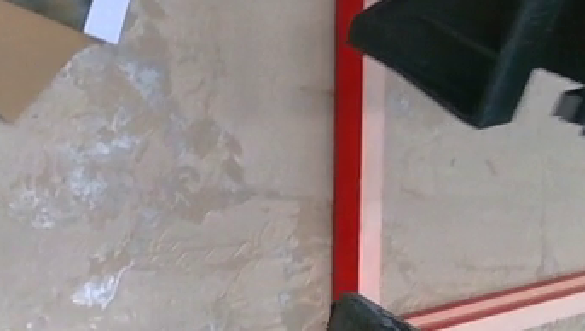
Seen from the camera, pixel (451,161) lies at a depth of 47.5 cm.
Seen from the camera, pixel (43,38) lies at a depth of 30.0 cm.
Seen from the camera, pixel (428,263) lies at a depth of 47.1 cm.
